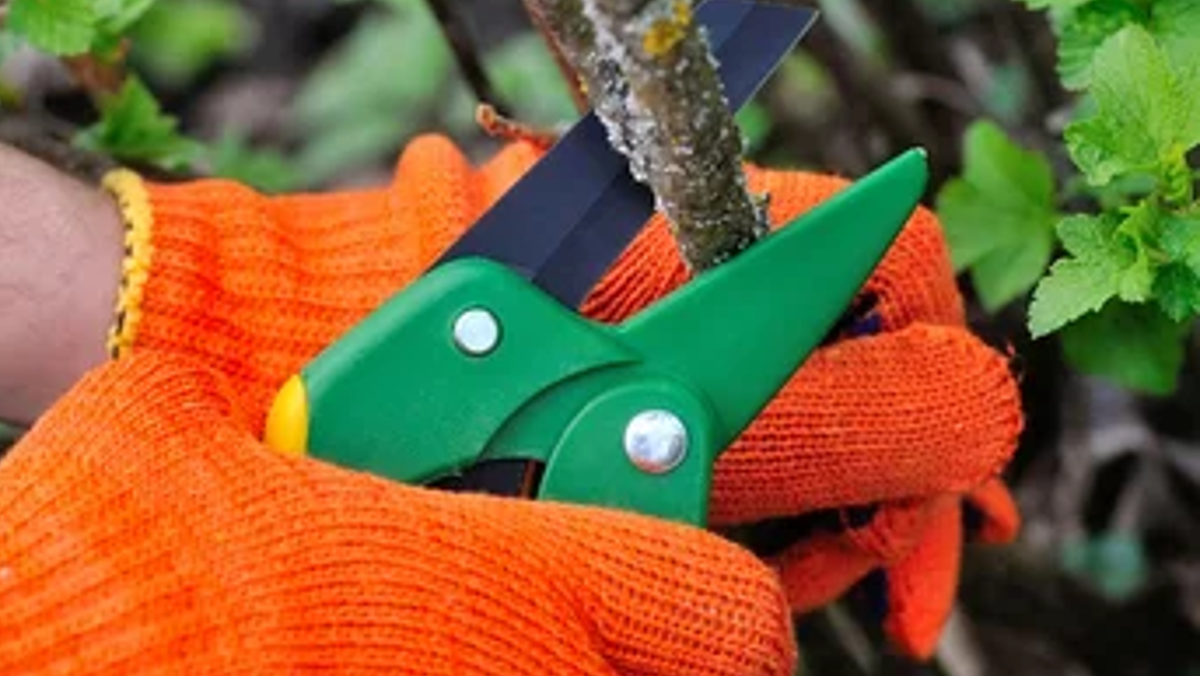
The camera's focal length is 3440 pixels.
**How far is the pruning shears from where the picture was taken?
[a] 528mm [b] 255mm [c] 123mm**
[a]

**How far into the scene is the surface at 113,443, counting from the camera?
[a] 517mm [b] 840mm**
[a]

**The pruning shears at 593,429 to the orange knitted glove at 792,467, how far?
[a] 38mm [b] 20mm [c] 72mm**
[a]

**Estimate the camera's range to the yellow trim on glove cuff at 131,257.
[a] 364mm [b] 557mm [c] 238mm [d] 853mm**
[b]

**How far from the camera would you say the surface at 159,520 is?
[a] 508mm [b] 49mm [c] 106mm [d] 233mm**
[a]

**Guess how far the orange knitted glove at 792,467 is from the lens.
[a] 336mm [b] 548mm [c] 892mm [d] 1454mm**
[b]

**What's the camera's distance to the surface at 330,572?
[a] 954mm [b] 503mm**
[b]

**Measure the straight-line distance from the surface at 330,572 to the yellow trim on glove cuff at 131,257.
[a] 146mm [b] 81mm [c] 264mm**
[b]

